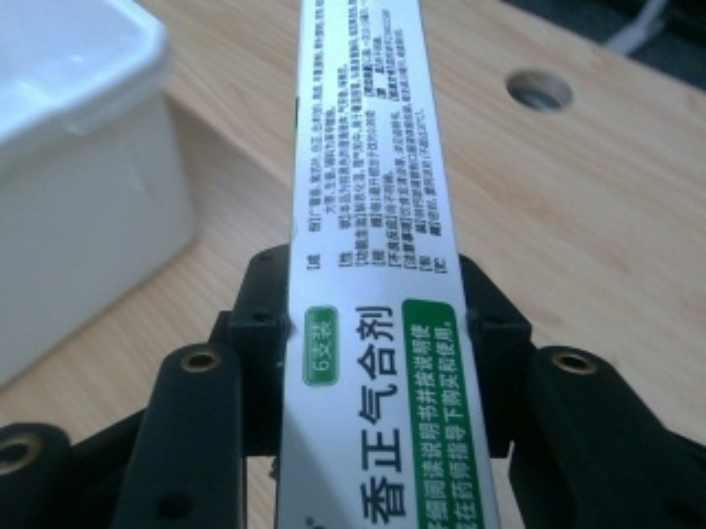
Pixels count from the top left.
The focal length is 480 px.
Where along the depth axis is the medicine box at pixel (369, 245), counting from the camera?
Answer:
8.3 centimetres
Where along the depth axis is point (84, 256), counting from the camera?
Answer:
20.5 centimetres
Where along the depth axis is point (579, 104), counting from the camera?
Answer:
36.9 centimetres
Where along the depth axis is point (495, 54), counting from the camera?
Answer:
39.6 centimetres
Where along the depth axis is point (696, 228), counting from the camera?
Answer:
31.2 centimetres
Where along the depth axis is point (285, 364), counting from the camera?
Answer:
7.2 centimetres
